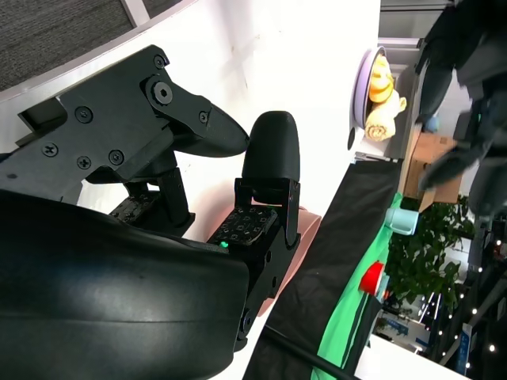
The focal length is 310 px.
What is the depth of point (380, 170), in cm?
103.5
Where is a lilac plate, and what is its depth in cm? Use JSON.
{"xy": [361, 102], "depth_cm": 65.1}
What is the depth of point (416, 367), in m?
1.718
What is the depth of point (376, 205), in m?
0.980
